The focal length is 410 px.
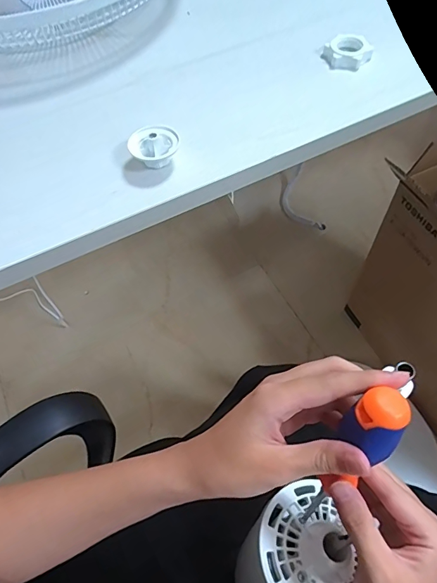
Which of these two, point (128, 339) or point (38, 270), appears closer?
point (38, 270)

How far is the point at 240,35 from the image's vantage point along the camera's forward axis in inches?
20.72

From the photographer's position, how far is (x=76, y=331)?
3.832ft

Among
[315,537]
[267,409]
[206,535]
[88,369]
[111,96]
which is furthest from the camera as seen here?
[88,369]

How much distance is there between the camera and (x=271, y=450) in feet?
0.864

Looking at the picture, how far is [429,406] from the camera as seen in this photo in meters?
0.913

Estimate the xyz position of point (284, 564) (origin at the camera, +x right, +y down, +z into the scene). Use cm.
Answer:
(5.5, 22.6, 33.9)

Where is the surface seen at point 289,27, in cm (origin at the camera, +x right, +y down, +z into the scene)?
(9.3, -34.7, 53.9)

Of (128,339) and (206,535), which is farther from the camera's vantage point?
(128,339)

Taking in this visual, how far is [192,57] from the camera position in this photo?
0.507 meters

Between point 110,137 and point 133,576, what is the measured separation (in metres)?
0.442

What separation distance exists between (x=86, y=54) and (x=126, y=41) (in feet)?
0.184

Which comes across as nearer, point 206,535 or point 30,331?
point 206,535

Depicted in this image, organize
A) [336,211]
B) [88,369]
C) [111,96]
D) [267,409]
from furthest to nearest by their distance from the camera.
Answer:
1. [336,211]
2. [88,369]
3. [111,96]
4. [267,409]

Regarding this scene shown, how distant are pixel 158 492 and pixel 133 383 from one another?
2.754ft

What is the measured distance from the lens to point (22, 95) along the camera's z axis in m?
0.500

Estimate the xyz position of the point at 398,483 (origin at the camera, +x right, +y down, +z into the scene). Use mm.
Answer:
(129, 138, 294)

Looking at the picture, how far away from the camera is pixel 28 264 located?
0.375 metres

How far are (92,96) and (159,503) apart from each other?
44.2 cm

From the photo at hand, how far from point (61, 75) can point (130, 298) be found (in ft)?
2.494

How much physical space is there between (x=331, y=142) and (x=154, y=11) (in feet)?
1.088

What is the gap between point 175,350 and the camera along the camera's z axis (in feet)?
3.755

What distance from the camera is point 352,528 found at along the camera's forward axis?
276mm
